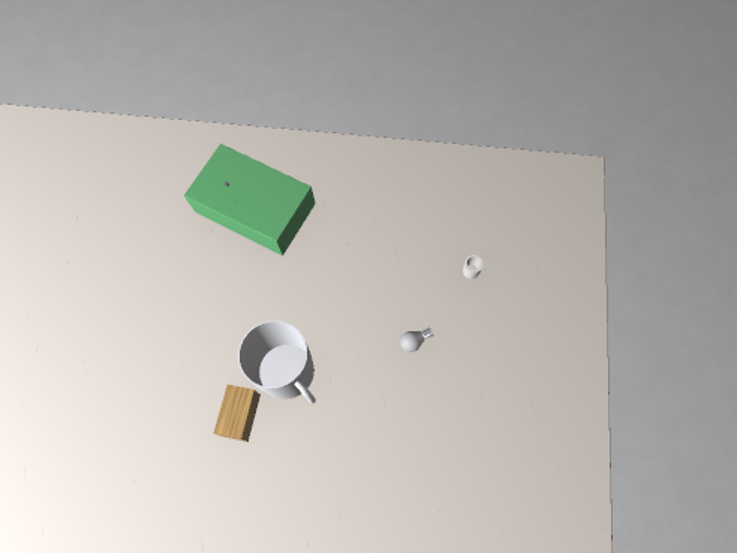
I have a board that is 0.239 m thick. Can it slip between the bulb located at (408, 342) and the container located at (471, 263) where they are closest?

No

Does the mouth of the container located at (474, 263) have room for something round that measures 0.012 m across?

Yes

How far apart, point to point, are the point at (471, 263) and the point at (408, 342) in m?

0.182

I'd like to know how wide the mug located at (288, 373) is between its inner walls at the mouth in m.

0.094

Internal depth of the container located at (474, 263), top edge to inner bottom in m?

0.032

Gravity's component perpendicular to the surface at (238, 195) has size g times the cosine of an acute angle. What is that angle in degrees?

0

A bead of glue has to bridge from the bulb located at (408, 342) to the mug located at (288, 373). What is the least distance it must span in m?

0.142

